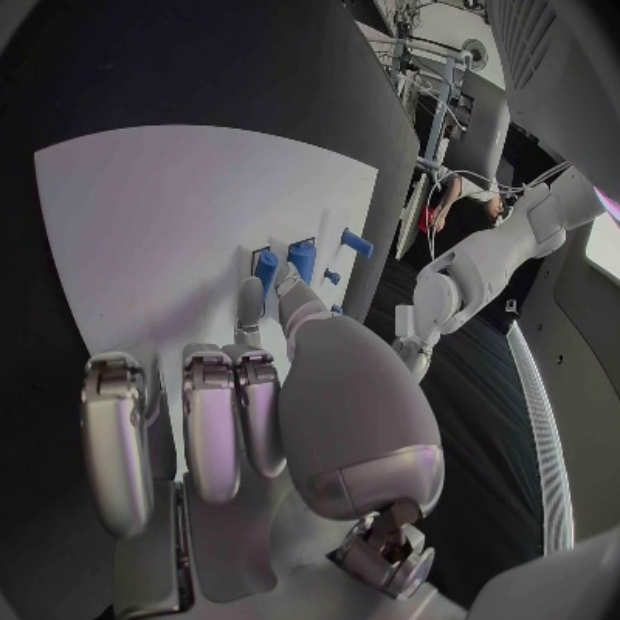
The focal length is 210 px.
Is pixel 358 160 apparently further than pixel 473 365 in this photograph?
No

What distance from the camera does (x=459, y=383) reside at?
4.325 feet

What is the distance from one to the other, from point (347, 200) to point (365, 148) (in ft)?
0.232

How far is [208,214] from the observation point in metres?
0.115

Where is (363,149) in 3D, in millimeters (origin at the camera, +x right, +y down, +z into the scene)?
(78, -181, 260)

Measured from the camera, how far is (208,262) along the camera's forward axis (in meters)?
0.128

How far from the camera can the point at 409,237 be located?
5.455ft

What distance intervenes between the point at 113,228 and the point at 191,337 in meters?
0.083

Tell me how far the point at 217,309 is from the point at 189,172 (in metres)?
0.083

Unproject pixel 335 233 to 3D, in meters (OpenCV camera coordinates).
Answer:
(0.034, -0.080, 0.267)

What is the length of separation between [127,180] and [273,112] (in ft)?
0.342

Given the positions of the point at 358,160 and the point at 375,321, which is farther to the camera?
the point at 375,321

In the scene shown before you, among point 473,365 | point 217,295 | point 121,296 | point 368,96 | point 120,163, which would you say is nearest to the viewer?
point 120,163

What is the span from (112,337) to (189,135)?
10.0 centimetres

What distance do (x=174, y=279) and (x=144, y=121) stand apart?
74 mm

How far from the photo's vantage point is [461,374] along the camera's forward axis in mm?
1393

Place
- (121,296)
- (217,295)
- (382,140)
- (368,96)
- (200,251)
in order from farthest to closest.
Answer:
(382,140) → (368,96) → (217,295) → (200,251) → (121,296)

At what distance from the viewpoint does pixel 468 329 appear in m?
1.945

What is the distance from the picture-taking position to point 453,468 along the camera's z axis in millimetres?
837

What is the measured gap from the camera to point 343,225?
28.1 centimetres

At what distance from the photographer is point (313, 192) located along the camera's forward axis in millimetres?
199

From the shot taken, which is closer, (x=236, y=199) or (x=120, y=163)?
(x=120, y=163)

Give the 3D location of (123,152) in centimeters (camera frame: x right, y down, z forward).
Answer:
(-8.3, -6.0, 6.0)
